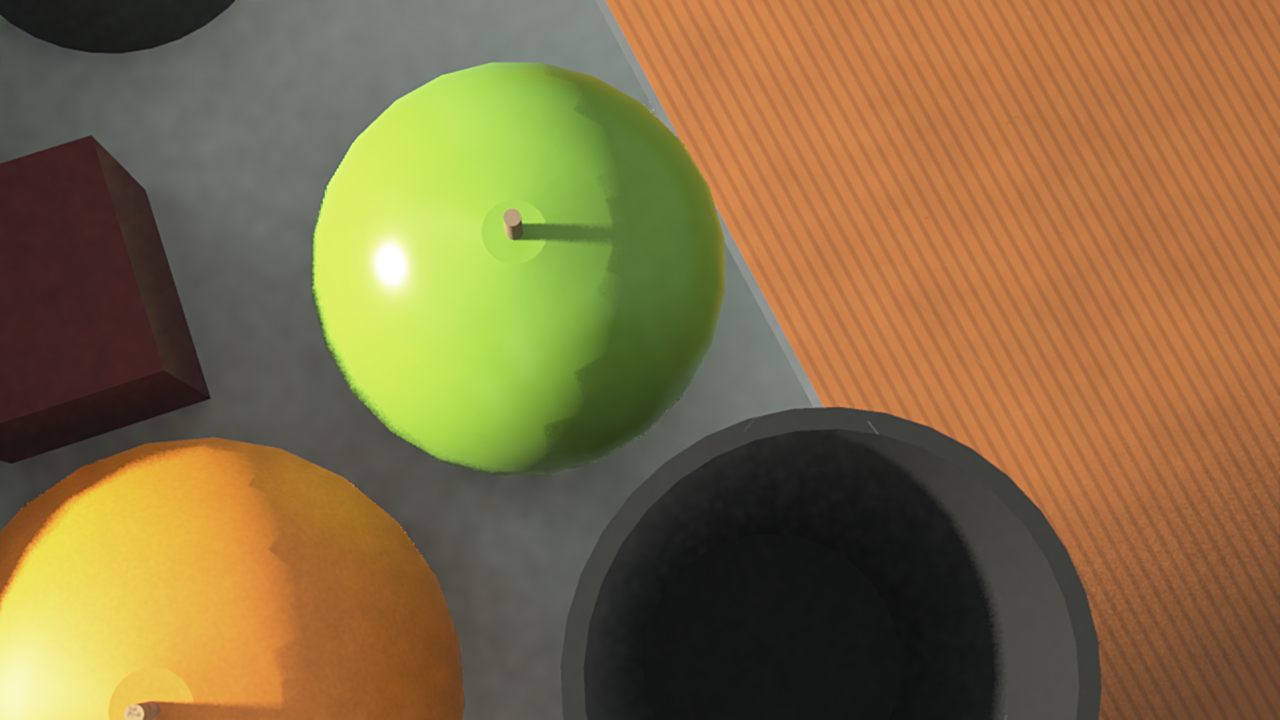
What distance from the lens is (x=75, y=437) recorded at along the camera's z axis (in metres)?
0.323

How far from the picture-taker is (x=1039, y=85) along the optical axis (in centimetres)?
122.9

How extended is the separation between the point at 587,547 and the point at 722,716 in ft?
0.121

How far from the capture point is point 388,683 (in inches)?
10.46

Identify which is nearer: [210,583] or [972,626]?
[210,583]

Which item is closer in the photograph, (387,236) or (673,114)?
(387,236)

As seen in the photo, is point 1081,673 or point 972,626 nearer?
point 1081,673

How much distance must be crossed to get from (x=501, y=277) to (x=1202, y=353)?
100.8cm

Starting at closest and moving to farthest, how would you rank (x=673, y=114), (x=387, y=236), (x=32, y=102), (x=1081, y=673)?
(x=1081, y=673) < (x=387, y=236) < (x=32, y=102) < (x=673, y=114)

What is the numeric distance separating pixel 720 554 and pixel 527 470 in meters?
0.046

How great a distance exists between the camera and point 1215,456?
3.938ft

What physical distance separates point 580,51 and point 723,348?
0.194ft

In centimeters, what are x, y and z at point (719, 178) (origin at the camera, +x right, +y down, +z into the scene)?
(5.1, -11.5, 121.2)

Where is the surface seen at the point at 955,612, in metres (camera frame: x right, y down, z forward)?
(0.049, 0.039, 0.294)

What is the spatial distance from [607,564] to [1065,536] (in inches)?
38.61

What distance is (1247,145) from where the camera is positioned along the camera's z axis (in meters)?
1.228

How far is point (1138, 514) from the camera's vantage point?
1.194 meters

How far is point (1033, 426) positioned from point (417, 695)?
969mm

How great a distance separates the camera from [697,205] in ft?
0.955

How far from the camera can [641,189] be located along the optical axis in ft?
0.924

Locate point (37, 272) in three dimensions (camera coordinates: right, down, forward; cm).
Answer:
(-9.3, -1.3, 29.3)

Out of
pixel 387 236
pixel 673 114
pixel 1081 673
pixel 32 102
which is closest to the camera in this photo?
pixel 1081 673

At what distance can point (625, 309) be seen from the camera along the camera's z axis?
0.279 m
